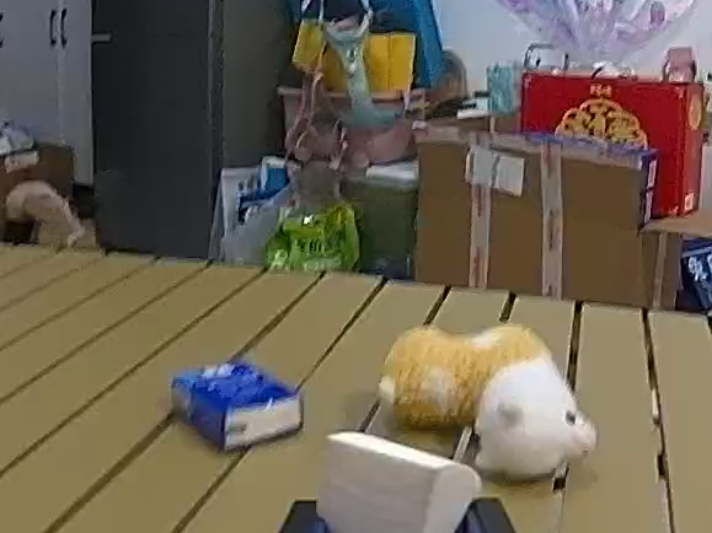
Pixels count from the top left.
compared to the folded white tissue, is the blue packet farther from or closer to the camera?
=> Farther
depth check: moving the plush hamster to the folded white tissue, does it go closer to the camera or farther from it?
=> Closer
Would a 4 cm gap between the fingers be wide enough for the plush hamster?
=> No
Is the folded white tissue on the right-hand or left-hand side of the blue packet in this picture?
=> Right
